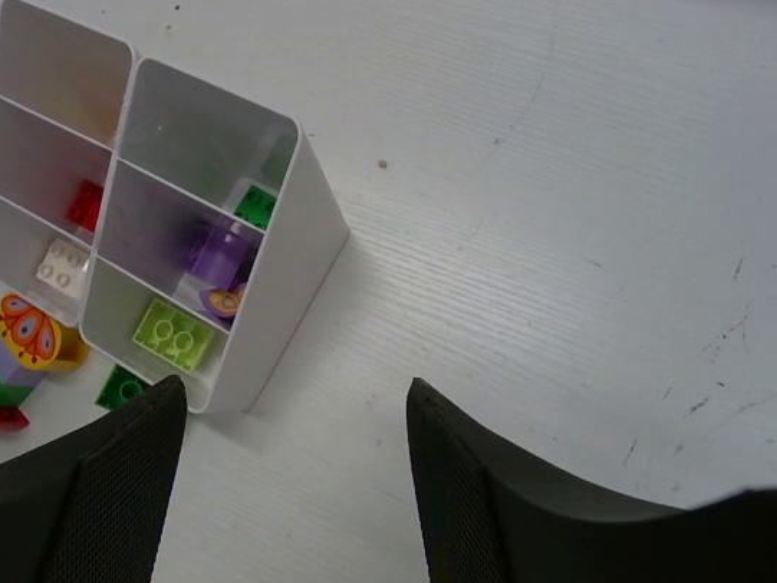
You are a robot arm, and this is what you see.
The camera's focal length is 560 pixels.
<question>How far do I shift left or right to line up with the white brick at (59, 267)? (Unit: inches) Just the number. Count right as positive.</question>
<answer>-6.9</answer>
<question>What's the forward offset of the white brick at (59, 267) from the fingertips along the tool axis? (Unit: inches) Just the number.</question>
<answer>7.8</answer>
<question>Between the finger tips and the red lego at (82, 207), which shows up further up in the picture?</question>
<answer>the red lego at (82, 207)</answer>
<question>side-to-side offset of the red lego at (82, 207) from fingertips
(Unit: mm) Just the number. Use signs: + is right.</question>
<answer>-161</answer>
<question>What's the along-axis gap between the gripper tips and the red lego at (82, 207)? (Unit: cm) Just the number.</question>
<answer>23.3</answer>
